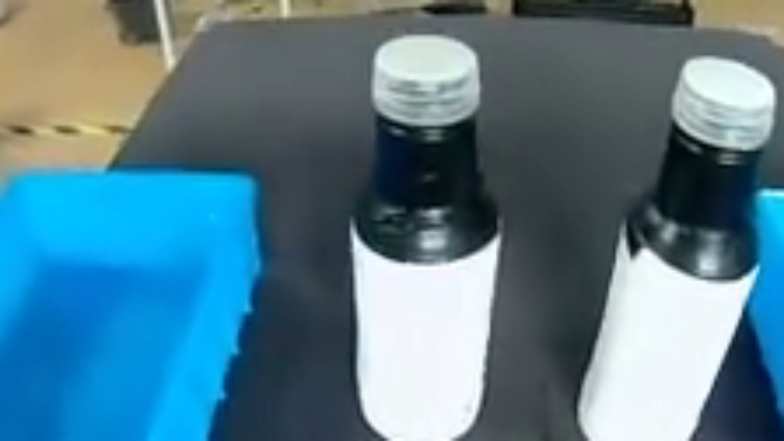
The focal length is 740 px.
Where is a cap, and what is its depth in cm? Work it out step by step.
Pixel: (425, 75)
Edge pixels: (372, 80), (477, 80)
Span in pixels = 477 - 372 = 105 px
Physical span: about 3.8 cm
Distance from the camera = focal length * physical span / span in pixels = 740 * 3.8 / 105 = 26.8 cm
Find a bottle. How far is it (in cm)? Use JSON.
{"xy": [680, 285], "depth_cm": 26.8}
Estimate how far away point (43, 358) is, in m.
0.42
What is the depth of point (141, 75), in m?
2.52
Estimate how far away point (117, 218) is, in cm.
46.3
